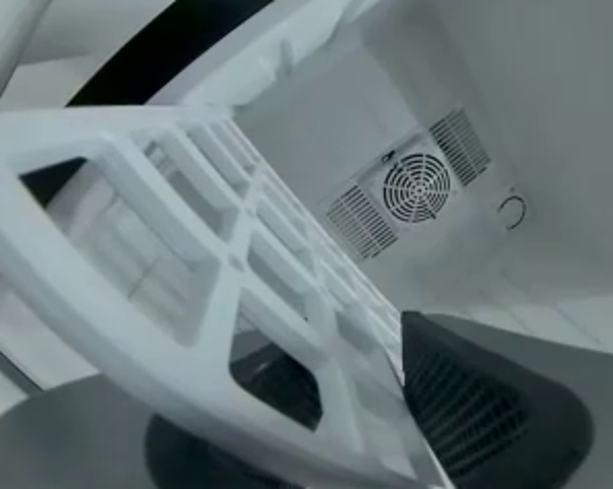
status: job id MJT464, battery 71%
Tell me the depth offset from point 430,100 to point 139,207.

approx. -0.216m

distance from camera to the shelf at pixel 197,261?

approx. 0.073m

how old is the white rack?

i can't tell how old it is from a photo.

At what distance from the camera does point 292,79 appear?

approx. 0.274m

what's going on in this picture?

a gripper with dark ribbed fingers is at a white slotted rack, in front of a pale box-like interior with a round fan grille and slotted vents on its back wall.

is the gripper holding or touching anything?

yes, it looks like it has a white plastic rack with openings between its dark fingers.

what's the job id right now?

the job id is MJT464.

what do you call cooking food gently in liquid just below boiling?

simmering

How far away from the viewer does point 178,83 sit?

approx. 0.091m

